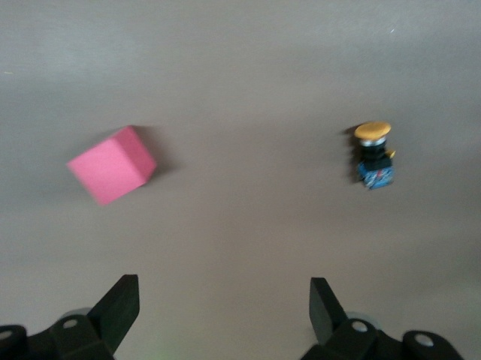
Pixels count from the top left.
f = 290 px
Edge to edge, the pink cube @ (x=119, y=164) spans 79 mm.
